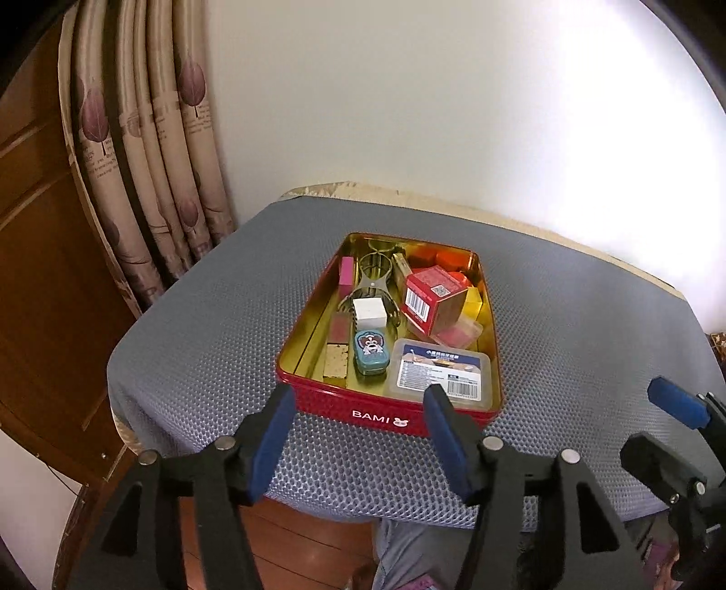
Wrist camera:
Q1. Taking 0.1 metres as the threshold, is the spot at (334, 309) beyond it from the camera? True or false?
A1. true

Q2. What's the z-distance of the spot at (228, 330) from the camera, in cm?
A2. The spot at (228, 330) sits about 30.3 centimetres away.

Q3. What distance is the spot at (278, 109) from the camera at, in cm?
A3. It's about 52.7 centimetres away.

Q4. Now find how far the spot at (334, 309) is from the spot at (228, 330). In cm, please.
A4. Straight line: 12.9 centimetres.

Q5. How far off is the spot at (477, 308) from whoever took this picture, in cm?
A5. 29.3 centimetres.

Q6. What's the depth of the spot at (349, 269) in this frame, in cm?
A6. 33.1 centimetres.

